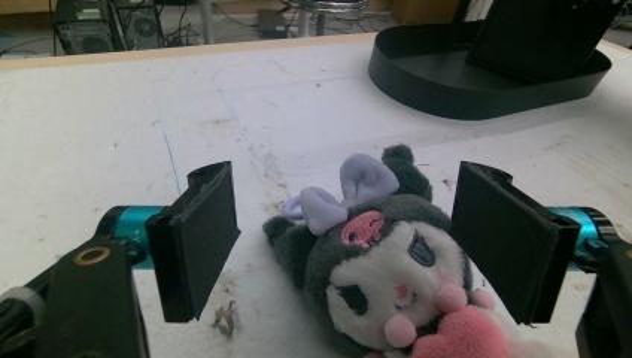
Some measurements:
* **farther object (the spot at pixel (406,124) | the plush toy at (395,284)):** the spot at pixel (406,124)
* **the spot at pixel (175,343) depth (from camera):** 0.14 m
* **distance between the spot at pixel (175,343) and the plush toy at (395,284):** 0.10 m
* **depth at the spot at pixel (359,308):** 0.12 m
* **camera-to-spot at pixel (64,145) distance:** 0.22 m
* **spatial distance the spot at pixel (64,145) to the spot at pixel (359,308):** 0.23 m
